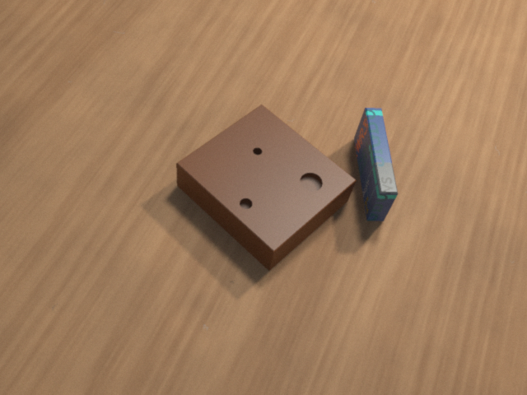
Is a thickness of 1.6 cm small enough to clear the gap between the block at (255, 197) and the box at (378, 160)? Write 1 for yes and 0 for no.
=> 0
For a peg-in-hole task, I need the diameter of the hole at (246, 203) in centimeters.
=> 0.7
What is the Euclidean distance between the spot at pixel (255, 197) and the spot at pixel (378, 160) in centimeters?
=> 7.4
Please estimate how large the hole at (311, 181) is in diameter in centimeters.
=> 1.3
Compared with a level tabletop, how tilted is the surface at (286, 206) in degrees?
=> 0
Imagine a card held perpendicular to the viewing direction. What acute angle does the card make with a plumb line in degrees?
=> 56
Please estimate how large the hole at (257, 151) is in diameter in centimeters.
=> 0.6
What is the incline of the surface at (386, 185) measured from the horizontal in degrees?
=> 0
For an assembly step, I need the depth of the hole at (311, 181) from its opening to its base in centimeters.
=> 0.4
